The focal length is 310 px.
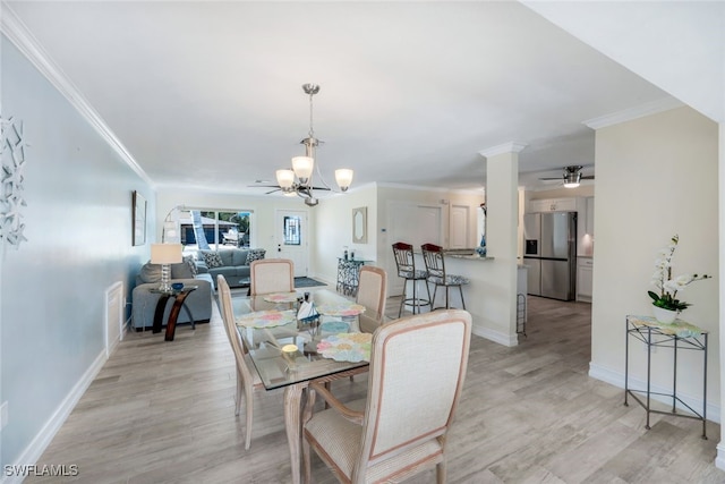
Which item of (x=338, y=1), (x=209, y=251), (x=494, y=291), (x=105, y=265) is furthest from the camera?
(x=209, y=251)

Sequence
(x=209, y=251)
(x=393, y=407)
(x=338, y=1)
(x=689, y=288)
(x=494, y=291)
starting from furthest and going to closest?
(x=209, y=251) → (x=494, y=291) → (x=689, y=288) → (x=338, y=1) → (x=393, y=407)

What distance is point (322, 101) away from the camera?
8.02ft

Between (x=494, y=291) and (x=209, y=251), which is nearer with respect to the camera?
(x=494, y=291)

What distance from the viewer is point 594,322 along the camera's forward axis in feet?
9.50

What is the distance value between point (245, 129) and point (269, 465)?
281 centimetres

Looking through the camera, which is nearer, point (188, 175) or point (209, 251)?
point (188, 175)

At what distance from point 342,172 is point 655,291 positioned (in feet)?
8.78

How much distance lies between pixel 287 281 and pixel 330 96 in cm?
186

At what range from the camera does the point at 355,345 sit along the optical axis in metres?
1.76

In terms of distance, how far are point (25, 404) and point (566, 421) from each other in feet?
10.8

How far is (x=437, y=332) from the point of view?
112cm

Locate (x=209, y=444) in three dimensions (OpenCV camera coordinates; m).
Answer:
(-0.93, 1.23, 1.91)

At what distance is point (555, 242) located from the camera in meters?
5.96

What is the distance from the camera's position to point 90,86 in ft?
7.30

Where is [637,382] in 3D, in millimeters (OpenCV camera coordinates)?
(2256, 1154, 2576)

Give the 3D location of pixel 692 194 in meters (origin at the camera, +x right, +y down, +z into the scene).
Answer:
(2.40, -0.35, 2.28)

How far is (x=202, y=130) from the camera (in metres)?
3.16

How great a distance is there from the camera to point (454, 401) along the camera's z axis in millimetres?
1281

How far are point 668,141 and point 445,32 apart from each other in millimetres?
2099

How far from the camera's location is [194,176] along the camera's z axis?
559 cm

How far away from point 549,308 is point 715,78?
462 centimetres

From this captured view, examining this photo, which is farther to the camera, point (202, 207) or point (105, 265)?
point (202, 207)
